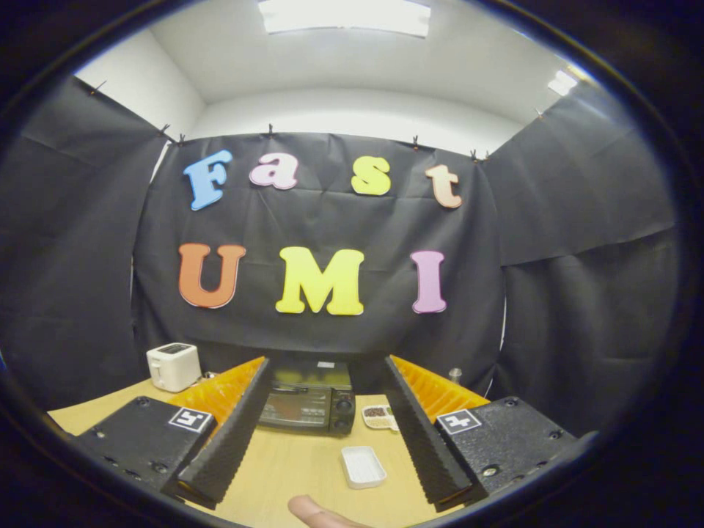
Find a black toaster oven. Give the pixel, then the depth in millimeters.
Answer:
[307, 402], 482 millimeters

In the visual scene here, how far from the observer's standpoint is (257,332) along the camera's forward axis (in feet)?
2.773

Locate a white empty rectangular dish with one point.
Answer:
(364, 467)

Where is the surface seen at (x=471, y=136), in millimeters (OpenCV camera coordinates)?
(864, -1017, 1251)

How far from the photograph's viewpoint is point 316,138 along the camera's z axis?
42.61 inches

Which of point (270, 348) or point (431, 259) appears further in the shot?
point (431, 259)

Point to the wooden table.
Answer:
(290, 469)

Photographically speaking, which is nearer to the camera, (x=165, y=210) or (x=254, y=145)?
(x=165, y=210)

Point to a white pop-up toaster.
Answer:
[174,367]

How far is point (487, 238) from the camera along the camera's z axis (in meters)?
1.041

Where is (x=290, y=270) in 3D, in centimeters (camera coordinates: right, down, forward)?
(-24.9, 2.9, 93.3)

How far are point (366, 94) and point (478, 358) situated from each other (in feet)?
6.609

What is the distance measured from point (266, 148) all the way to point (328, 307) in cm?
97.0

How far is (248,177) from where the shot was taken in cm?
98.4

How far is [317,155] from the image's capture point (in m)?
1.062

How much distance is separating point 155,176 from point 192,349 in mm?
1050

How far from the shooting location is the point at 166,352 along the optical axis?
22.71 inches

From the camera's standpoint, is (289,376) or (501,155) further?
(501,155)

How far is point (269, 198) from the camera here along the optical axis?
980 mm

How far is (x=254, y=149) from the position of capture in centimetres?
102.6

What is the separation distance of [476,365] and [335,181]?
3.957 ft
